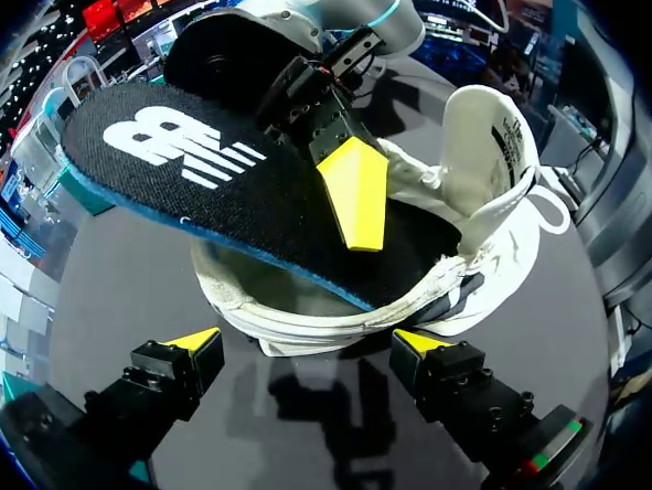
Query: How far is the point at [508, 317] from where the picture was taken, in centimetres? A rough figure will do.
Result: 17 cm
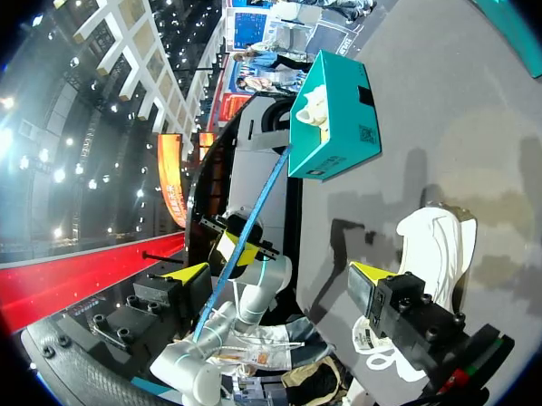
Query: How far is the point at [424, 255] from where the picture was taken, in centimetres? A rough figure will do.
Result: 17 cm
